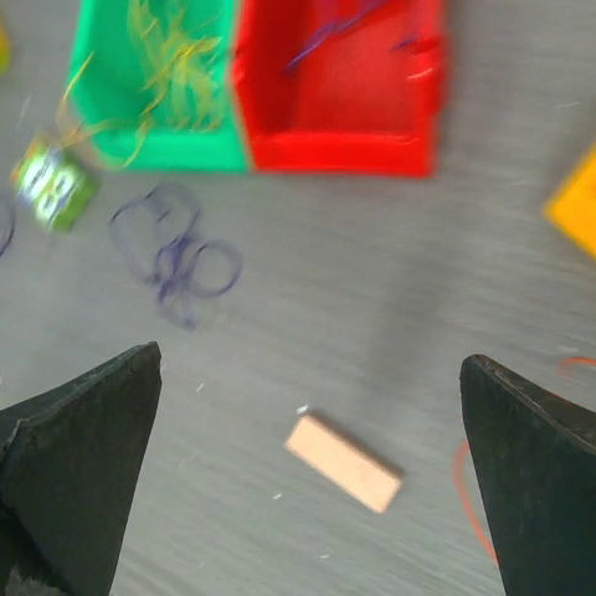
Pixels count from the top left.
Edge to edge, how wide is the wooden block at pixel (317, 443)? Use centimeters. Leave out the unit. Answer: 2.7
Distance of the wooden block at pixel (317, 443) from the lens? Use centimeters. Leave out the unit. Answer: 34.9
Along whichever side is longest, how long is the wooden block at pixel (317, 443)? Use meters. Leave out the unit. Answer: 0.075
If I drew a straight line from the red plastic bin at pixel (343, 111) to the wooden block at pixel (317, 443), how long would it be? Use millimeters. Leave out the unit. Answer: 229
